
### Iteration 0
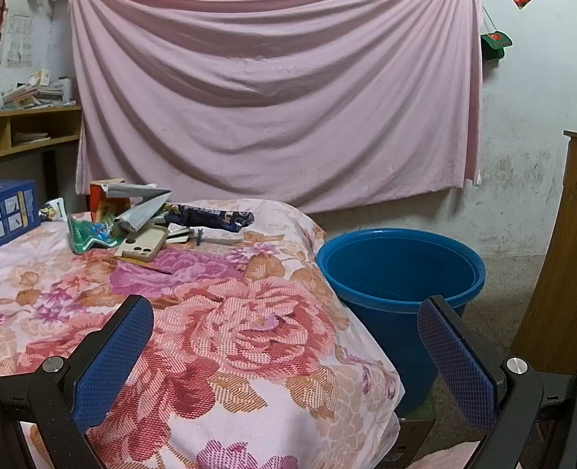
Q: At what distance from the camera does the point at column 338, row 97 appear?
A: ~1.156 m
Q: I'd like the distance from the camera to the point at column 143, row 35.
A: ~1.037 m
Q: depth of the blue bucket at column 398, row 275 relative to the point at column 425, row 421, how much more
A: ~0.132 m
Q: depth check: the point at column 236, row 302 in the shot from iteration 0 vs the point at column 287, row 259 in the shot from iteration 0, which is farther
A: The point at column 287, row 259 in the shot from iteration 0
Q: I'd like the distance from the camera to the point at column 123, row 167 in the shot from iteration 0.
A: ~1.187 m

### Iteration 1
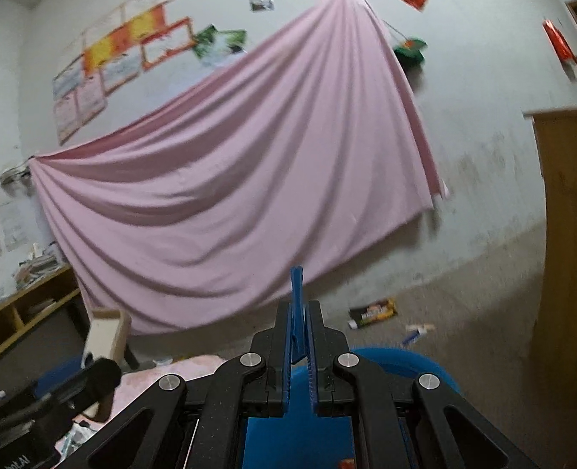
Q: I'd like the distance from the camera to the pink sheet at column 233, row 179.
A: ~0.991 m
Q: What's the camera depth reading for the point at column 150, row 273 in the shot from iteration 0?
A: ~0.285 m
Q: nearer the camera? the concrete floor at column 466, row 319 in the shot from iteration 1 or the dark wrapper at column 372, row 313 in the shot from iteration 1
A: The concrete floor
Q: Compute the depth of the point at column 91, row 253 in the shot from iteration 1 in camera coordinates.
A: ~0.980 m
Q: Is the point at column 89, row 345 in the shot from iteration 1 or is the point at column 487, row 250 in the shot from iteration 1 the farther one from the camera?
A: The point at column 487, row 250 in the shot from iteration 1
